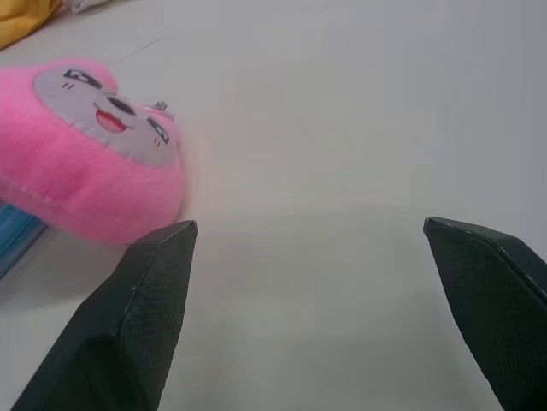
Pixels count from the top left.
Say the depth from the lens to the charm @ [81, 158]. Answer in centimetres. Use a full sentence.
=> The charm @ [81, 158] has a depth from the camera of 12.1 cm.
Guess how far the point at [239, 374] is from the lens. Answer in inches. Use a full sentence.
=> From the lens, the point at [239, 374] is about 3.8 in away.
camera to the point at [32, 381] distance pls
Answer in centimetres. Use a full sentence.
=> The z-distance from the camera to the point at [32, 381] is 5.3 cm.
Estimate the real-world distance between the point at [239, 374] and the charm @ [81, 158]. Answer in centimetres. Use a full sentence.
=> The segment joining the point at [239, 374] and the charm @ [81, 158] has a length of 9.2 cm.
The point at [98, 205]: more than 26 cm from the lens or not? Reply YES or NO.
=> NO
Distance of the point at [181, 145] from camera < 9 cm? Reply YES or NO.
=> NO
